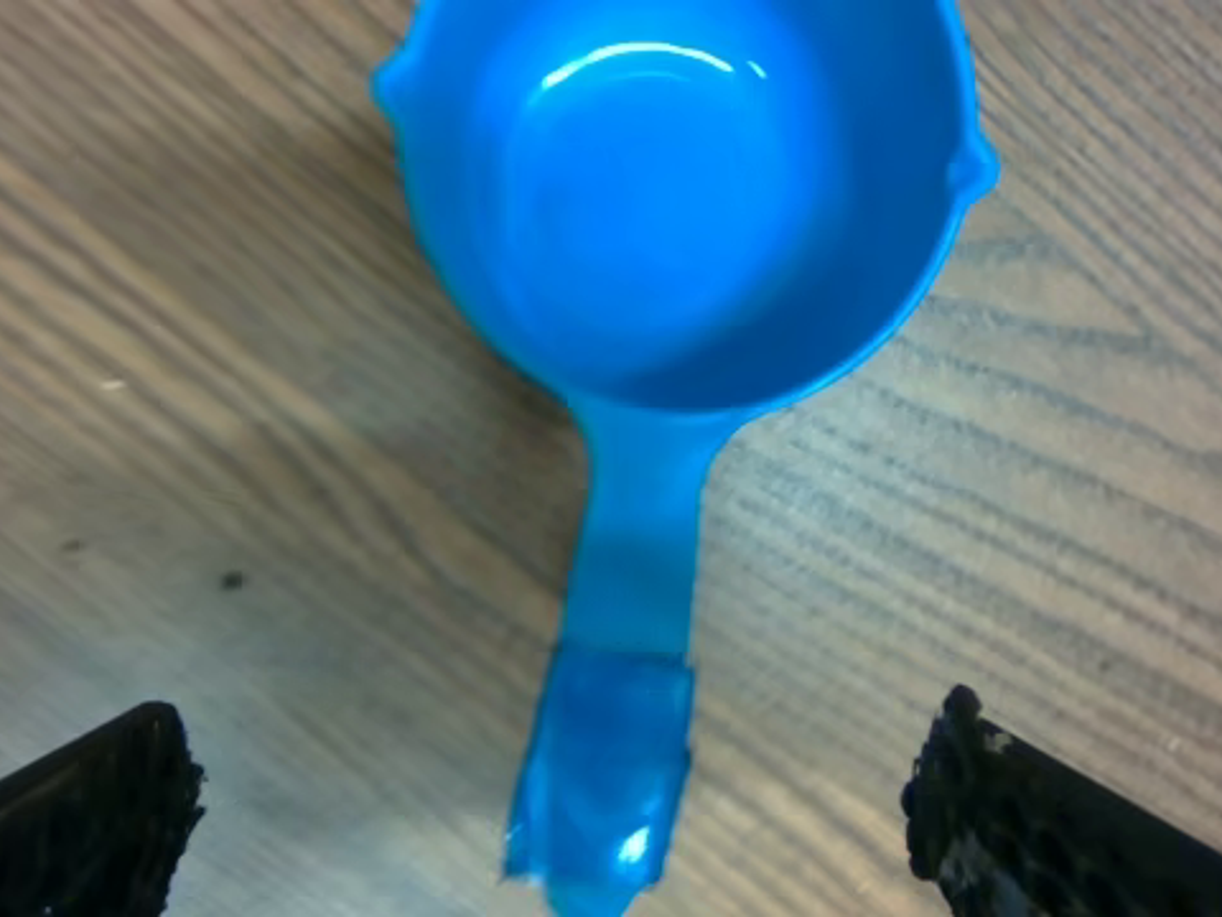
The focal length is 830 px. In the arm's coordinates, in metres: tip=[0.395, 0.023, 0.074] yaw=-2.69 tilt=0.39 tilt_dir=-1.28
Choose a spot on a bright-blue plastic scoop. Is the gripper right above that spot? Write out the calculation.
Bright-blue plastic scoop: at (701, 166)
Where the gripper would land: (549, 656)
Error right in the image ≈ 0.032 m
Error up in the image ≈ 0.089 m
Image right, in the arm's axes = (cos(yaw), sin(yaw)) = (cos(-2.69), sin(-2.69)) = (-0.900, -0.436)
Image up, in the arm's axes = (-sin(yaw), cos(yaw)) = (0.436, -0.900)
Move = error right · image right + error up · image up = 0.032 · (-0.900, -0.436) + 0.089 · (0.436, -0.900) = (0.010, -0.094) m
Target = tip + move = (0.395, 0.023) + (0.010, -0.094) = (0.405, -0.071) m
Distance to move = √(0.010² + (-0.094)²) = 0.095 m
Lined up (within 0.02 m)? 0.095 ≥ 0.02, so no
